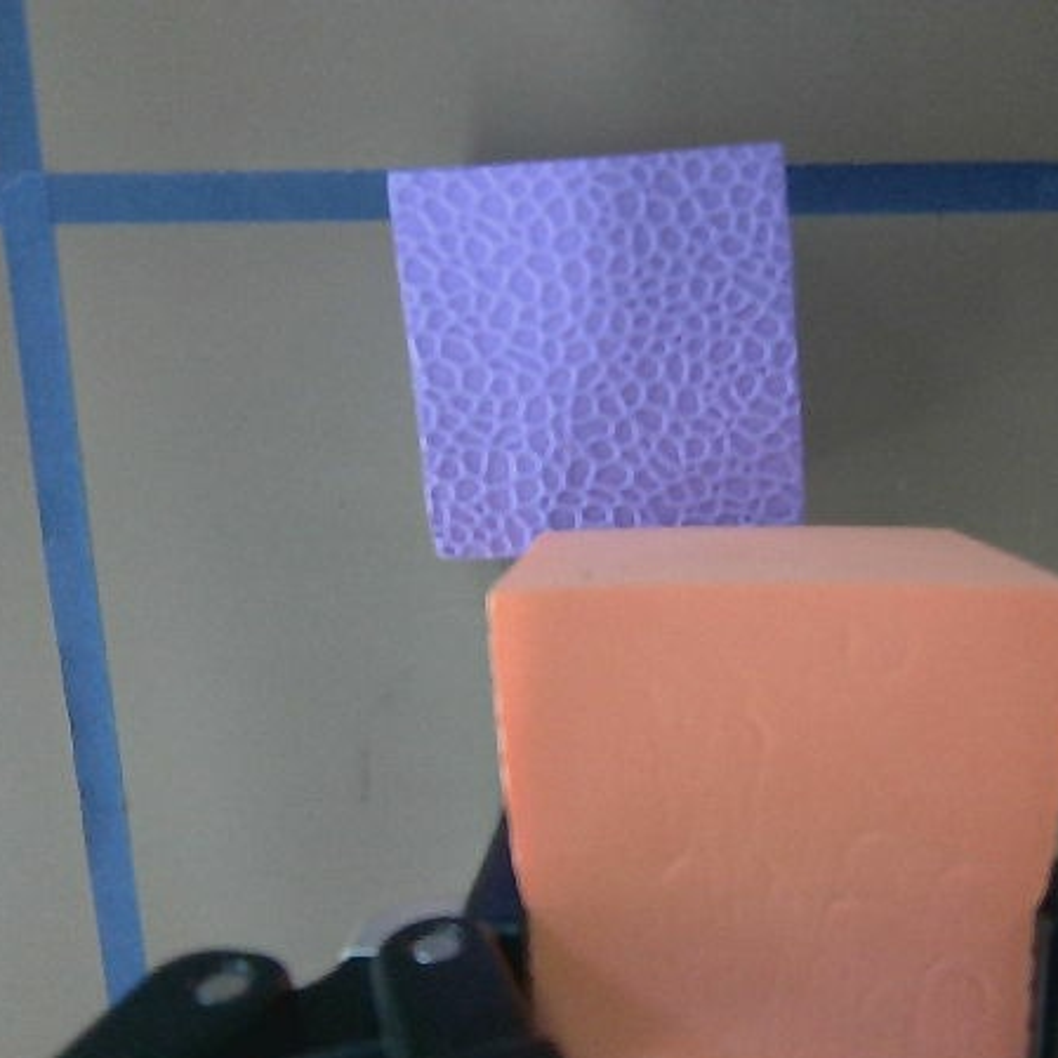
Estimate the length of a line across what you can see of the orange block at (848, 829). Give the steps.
Actual size ≈ 6.0 cm
Edge pixels: (512, 829), (1056, 829)
Size in pixels = 1056 − 512 = 544 px
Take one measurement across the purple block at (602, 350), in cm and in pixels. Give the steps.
Actual size ≈ 5.7 cm
Edge pixels: (414, 368), (792, 333)
Size in pixels = √((792 − 414)² + (368 − 333)²) = 380 px
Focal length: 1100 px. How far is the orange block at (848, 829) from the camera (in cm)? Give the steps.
Distance from the camera = focal length × actual size ÷ size in pixels = 1100 × 6.0 ÷ 544 = 12.1 cm
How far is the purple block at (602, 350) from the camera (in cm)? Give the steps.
Distance from the camera = focal length × actual size ÷ size in pixels = 1100 × 5.7 ÷ 380 = 16.5 cm
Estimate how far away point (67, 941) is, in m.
0.252
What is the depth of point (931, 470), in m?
0.234
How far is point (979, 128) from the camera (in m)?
0.219
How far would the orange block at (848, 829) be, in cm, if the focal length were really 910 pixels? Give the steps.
Distance from the camera = focal length × actual size ÷ size in pixels = 910 × 6.0 ÷ 544 = 10.0 cm
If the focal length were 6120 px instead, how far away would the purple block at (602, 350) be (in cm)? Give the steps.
Distance from the camera = focal length × actual size ÷ size in pixels = 6120 × 5.7 ÷ 380 = 91.8 cm
